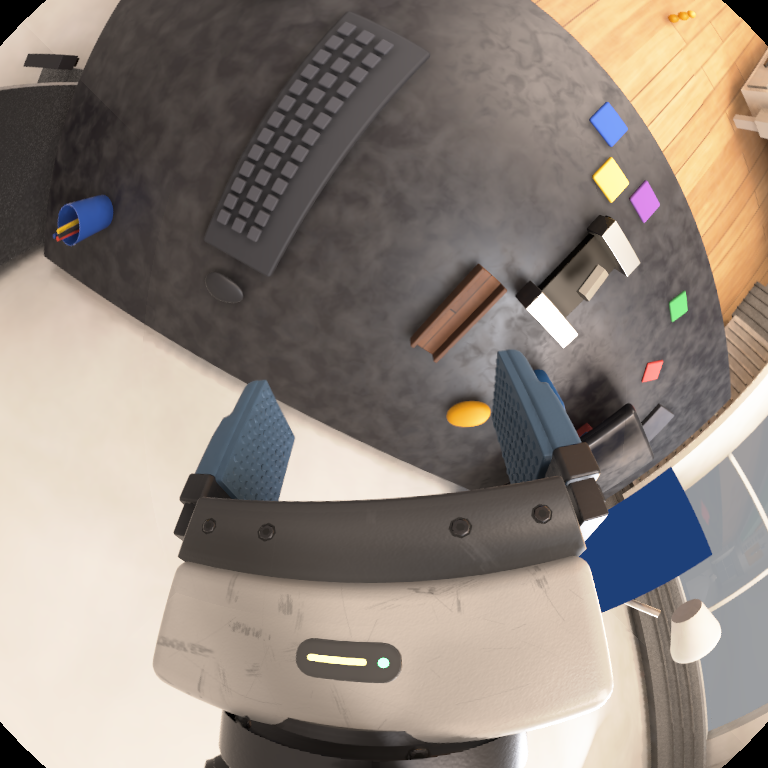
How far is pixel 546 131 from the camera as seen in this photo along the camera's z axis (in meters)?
0.302

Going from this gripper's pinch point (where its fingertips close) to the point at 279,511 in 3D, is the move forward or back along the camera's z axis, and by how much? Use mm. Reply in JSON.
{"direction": "back", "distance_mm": 65}

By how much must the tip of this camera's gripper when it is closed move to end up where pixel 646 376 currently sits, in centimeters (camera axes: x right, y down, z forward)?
(64.8, -2.5, 43.6)

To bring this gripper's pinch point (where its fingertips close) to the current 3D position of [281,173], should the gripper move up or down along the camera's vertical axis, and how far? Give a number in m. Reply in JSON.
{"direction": "up", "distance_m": 0.300}

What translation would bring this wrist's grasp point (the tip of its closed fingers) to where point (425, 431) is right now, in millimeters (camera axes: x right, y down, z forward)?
(95, 102, 566)

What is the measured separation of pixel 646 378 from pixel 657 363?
4.9cm

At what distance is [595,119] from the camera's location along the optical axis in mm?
265

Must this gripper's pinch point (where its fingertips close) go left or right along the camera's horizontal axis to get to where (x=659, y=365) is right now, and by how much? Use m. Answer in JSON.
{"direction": "right", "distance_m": 0.679}

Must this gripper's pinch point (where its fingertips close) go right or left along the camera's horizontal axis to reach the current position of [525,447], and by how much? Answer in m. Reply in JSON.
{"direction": "right", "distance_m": 0.044}

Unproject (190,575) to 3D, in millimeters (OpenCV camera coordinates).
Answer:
(-45, 45, 52)

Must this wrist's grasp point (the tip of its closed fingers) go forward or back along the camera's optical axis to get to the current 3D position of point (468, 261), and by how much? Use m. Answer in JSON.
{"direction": "forward", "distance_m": 0.319}

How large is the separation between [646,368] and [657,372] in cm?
5.2

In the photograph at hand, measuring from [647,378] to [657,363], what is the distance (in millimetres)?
48

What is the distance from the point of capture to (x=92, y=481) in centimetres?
32.4

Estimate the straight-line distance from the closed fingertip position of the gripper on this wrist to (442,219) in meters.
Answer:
0.387

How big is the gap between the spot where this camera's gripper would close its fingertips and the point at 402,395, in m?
0.500

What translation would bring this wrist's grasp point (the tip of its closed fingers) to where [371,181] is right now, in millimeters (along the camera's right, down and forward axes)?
(-18, -298, 246)

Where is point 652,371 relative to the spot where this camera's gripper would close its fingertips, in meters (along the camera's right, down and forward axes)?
(0.662, -0.038, 0.426)

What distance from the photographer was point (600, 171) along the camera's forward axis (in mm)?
320

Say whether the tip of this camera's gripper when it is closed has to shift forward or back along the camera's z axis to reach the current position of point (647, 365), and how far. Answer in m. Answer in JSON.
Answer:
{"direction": "forward", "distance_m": 0.418}
